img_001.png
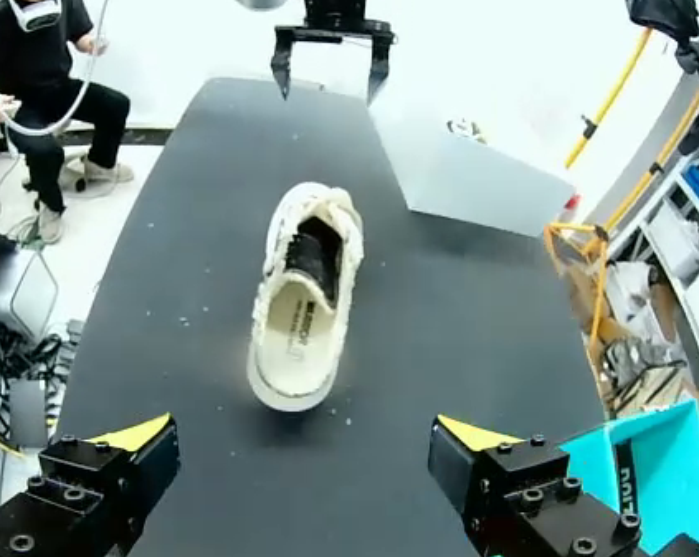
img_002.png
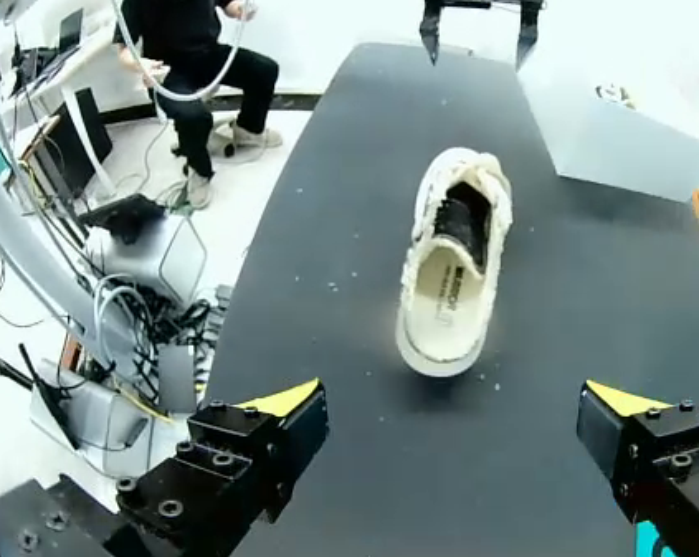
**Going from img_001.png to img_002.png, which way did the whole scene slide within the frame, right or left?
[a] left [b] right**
[b] right

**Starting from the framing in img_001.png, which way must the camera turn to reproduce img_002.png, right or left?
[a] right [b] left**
[b] left

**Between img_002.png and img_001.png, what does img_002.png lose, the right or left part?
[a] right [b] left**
[a] right

